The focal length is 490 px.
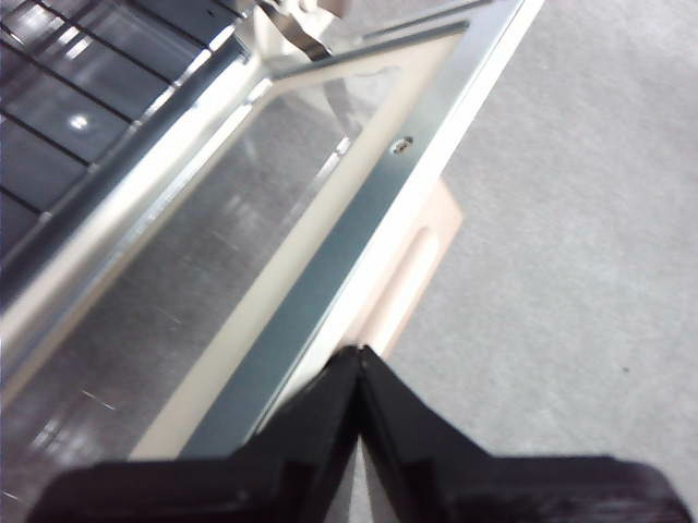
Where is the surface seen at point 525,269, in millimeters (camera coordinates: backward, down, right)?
(-305, 4, 103)

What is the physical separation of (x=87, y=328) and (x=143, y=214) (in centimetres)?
7.6

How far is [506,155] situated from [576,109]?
7.0 cm

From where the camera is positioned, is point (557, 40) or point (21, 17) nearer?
point (21, 17)

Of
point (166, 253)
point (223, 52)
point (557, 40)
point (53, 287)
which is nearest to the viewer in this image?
point (53, 287)

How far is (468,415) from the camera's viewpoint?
10.67 inches

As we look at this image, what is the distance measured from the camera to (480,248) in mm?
304

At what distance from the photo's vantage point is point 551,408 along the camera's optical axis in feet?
0.917

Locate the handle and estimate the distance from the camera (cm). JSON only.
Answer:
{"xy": [408, 277], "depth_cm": 16.2}

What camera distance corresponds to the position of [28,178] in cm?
20.2

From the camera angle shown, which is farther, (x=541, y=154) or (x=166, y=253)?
(x=541, y=154)

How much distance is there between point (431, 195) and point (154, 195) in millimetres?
129

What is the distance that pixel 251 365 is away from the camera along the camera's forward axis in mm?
122

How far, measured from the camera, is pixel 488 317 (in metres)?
0.291

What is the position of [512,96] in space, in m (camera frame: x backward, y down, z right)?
(-0.346, -0.116, 0.108)

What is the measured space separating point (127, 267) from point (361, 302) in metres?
0.192

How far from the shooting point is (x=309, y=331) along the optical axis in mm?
115

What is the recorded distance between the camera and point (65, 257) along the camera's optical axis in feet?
0.657
